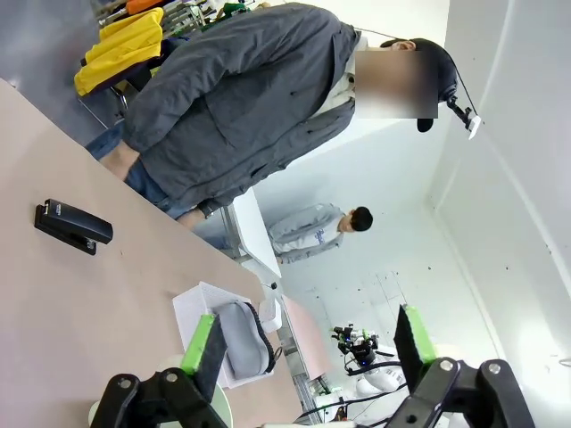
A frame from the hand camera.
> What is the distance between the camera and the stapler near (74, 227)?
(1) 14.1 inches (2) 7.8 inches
(1) 14.1 inches
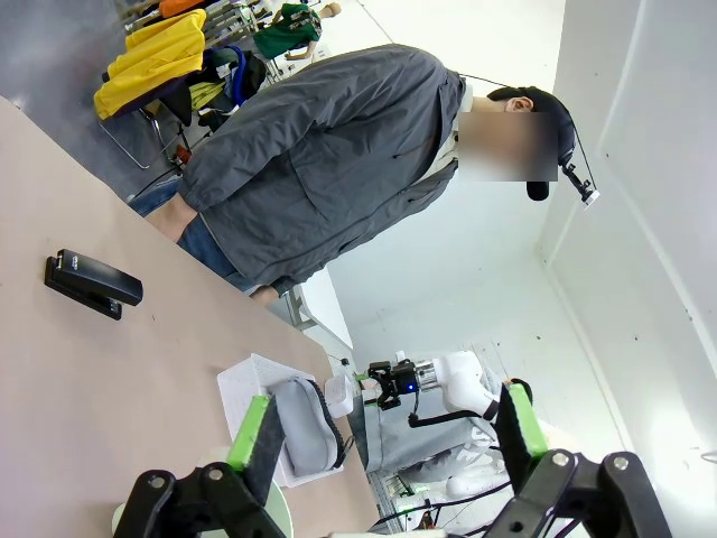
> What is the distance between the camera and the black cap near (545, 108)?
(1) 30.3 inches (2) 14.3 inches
(1) 30.3 inches
